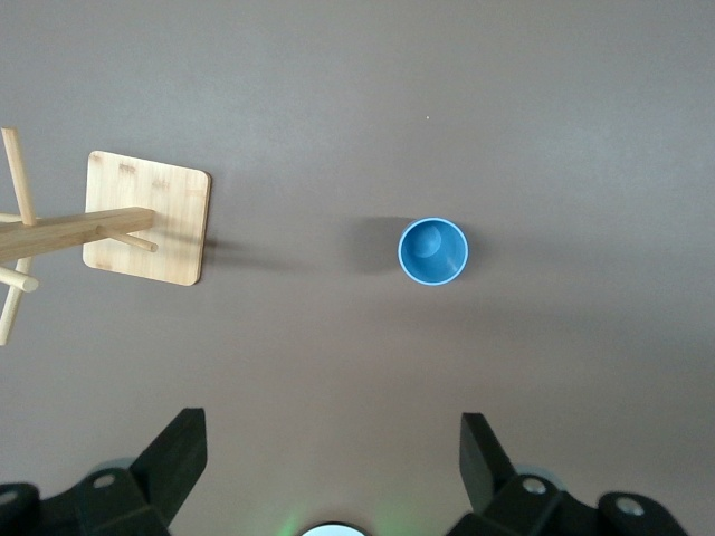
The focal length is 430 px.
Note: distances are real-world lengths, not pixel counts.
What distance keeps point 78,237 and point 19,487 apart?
386 millimetres

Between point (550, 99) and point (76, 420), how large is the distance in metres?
0.825

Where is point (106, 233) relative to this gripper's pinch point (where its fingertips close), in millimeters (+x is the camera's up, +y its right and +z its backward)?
(104, -263, -297)

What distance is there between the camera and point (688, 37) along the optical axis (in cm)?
54.3

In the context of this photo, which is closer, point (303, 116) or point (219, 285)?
point (303, 116)

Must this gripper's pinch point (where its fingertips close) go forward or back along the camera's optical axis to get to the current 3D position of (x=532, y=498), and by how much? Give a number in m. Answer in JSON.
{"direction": "back", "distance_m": 0.063}

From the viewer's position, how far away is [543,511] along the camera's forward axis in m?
0.097

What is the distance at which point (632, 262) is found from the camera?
60.2 centimetres

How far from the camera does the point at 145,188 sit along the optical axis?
0.578 m

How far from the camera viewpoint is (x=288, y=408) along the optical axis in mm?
652

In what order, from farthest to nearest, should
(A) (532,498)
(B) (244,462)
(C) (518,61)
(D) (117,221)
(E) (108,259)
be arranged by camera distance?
1. (B) (244,462)
2. (E) (108,259)
3. (C) (518,61)
4. (D) (117,221)
5. (A) (532,498)

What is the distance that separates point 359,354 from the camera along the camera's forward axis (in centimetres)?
63.3

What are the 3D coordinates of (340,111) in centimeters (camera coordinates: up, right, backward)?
(21.1, -2.7, -56.5)

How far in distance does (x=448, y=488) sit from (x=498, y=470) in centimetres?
63.9

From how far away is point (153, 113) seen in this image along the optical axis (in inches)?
22.31

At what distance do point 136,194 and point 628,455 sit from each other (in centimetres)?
81.7

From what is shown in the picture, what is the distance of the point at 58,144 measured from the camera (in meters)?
0.576

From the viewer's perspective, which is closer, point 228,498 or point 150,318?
point 150,318

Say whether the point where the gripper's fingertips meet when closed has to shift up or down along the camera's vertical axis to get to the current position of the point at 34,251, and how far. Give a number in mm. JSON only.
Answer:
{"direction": "up", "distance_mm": 80}

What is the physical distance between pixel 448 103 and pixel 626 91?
23.0 centimetres

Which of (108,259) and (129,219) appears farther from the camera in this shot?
(108,259)

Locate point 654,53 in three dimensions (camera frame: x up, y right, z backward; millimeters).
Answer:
(280, 373, -547)

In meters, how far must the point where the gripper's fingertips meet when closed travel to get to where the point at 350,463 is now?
0.557

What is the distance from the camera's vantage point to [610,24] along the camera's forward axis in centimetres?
54.0

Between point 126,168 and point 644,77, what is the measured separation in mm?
686

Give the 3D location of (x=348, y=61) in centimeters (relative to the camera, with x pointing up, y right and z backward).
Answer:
(27.0, -1.7, -55.2)

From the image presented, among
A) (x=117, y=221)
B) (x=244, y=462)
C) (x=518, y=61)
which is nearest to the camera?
(x=117, y=221)
